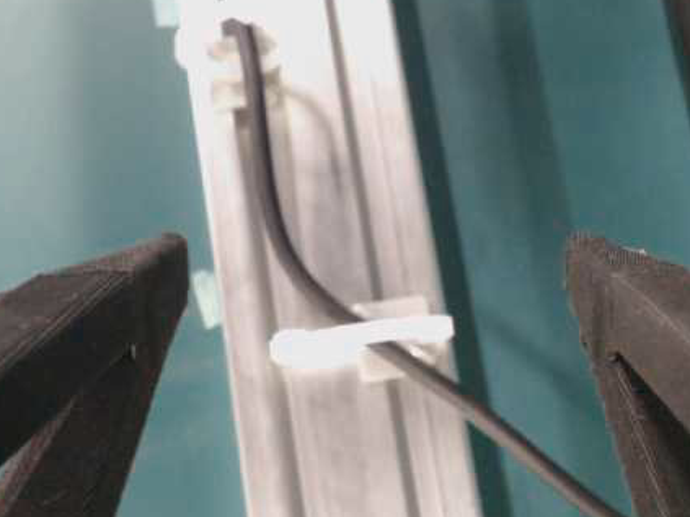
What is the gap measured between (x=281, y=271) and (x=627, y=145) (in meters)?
0.112

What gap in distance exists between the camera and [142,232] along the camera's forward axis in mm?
316

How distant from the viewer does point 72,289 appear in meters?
0.116

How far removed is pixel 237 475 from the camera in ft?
0.992

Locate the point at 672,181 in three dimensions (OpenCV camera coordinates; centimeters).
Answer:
(9.8, -2.3, 31.2)

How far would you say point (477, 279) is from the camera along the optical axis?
0.309 meters

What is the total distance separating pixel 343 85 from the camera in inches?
11.69

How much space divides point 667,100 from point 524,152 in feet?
0.155

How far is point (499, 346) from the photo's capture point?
1.000 ft

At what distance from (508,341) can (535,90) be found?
0.077 m

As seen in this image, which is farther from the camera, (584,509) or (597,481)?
(597,481)

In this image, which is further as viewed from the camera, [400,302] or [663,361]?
[400,302]

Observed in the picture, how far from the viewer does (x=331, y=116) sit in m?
0.295

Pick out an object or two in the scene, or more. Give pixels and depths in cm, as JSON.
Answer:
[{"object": "rail", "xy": [331, 472], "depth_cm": 27.7}]

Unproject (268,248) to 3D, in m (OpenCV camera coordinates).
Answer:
(-0.021, -0.003, 0.290)

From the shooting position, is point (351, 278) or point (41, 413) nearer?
point (41, 413)

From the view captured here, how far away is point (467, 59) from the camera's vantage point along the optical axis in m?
0.322
